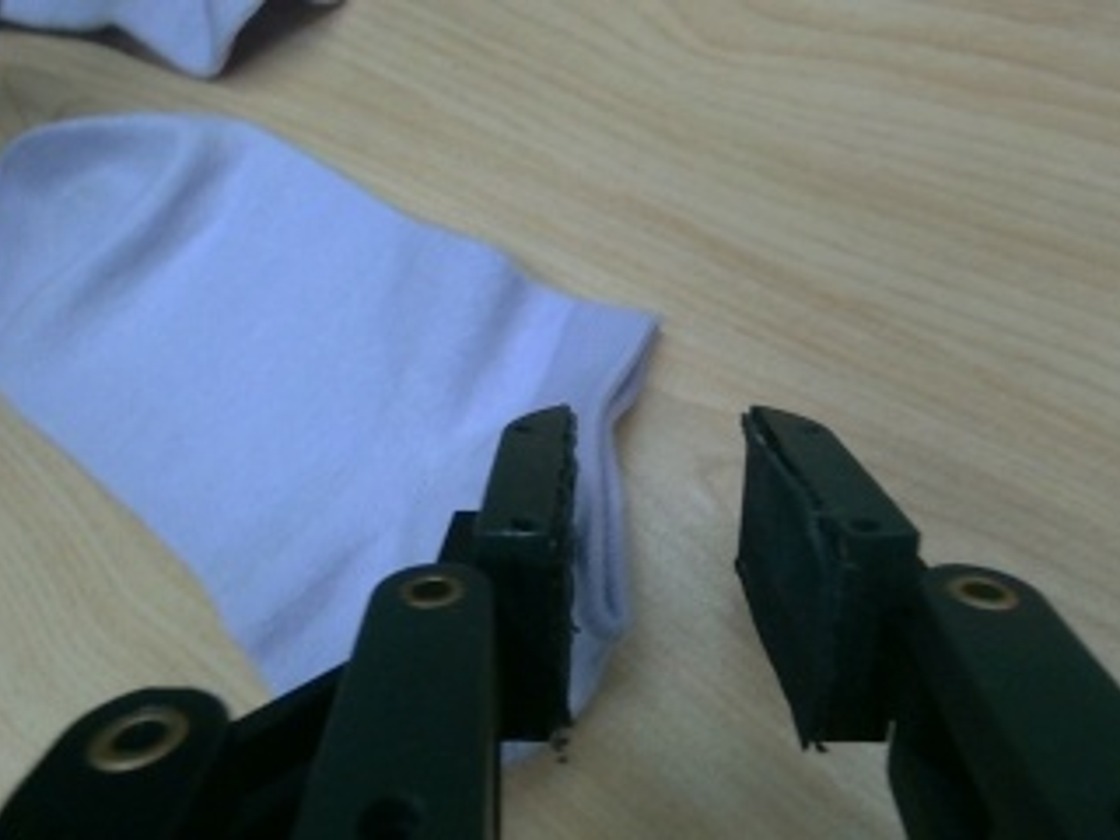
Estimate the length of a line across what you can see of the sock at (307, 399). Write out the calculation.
Physical size ≈ 8.7 cm
Endpoints: (213, 598), (397, 212)
Size in pixels = √((397 - 213)² + (598 - 212)²) = 428 px
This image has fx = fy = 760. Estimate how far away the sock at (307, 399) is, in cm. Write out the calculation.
Distance = focal length · physical size / size in pixels = 760 · 8.7 / 428 = 15.4 cm
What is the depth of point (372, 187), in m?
0.173
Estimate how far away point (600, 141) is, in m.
0.169
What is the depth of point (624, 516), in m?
0.132
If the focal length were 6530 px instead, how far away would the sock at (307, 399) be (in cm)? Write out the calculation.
Distance = focal length · physical size / size in pixels = 6530 · 8.7 / 428 = 132.7 cm
